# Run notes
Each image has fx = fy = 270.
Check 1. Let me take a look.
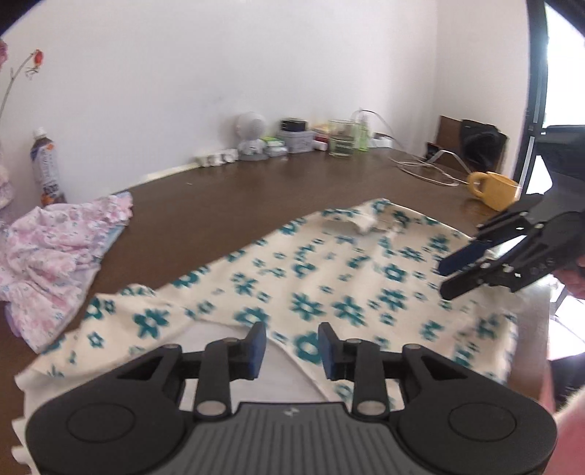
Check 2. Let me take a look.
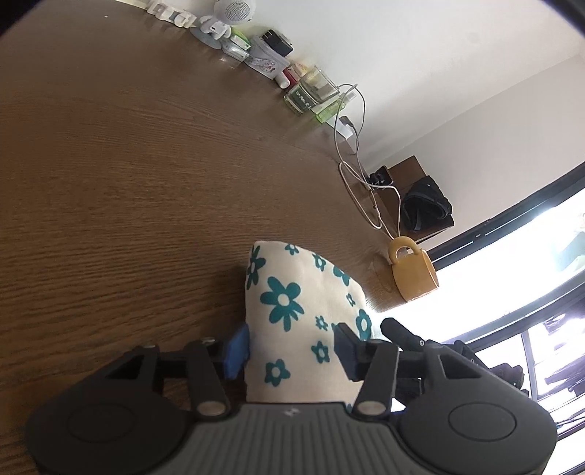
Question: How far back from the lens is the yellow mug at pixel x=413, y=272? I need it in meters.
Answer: About 0.518m.

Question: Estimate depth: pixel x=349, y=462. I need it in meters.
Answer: About 0.042m.

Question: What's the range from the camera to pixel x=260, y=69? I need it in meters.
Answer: About 0.503m.

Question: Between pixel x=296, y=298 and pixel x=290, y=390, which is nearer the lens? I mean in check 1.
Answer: Pixel x=290, y=390.

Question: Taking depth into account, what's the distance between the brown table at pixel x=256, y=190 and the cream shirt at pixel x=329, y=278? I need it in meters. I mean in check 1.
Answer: About 0.296m.

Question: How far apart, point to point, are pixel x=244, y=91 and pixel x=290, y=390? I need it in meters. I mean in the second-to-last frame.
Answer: About 0.741m.

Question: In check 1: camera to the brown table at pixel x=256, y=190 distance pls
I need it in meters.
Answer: About 0.511m.

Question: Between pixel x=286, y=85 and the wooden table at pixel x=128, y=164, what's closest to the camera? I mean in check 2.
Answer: The wooden table at pixel x=128, y=164.

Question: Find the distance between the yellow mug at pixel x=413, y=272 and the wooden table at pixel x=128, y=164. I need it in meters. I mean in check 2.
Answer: About 0.518m.

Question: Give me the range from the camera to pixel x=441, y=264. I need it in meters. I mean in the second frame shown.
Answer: About 1.408m.

